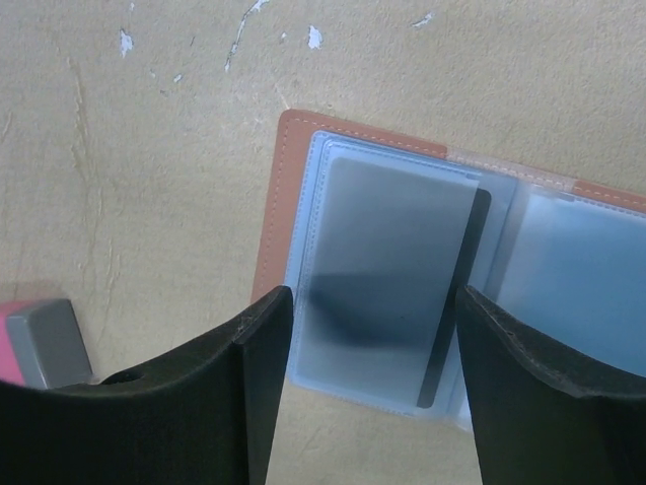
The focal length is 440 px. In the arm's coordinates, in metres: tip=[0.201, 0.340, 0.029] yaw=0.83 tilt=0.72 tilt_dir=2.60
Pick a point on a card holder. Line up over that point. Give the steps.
Card holder: at (413, 220)
Where the gripper would land: (381, 284)
Offset right in the image ≈ 0.012 m
Offset up in the image ≈ 0.024 m
Image right, in the arm's axes = (cos(yaw), sin(yaw)) = (cos(0.83), sin(0.83)) = (0.675, 0.738)
Image up, in the arm's axes = (-sin(yaw), cos(yaw)) = (-0.738, 0.675)
Move = offset right · image right + offset up · image up = 0.012 · (0.675, 0.738) + 0.024 · (-0.738, 0.675) = (-0.010, 0.025) m
Goal = tip + move = (0.201, 0.340) + (-0.010, 0.025) = (0.191, 0.365) m
Length of the move = √((-0.010)² + 0.025²) = 0.027 m
Lined up before the move (within 0.02 m)? 0.027 ≥ 0.02, so no
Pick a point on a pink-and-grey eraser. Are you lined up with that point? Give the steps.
Pink-and-grey eraser: at (16, 342)
Where the gripper would land: (381, 284)
Offset right in the image ≈ -0.145 m
Offset up in the image ≈ -0.025 m
Image right, in the arm's axes = (cos(yaw), sin(yaw)) = (cos(0.83), sin(0.83)) = (0.675, 0.738)
Image up, in the arm's axes = (-sin(yaw), cos(yaw)) = (-0.738, 0.675)
Move = offset right · image right + offset up · image up = -0.145 · (0.675, 0.738) + (-0.025) · (-0.738, 0.675) = (-0.079, -0.124) m
Goal = tip + move = (0.201, 0.340) + (-0.079, -0.124) = (0.122, 0.216) m
Length of the move = √((-0.079)² + (-0.124)²) = 0.147 m
Lined up (within 0.02 m)? 0.147 ≥ 0.02, so no
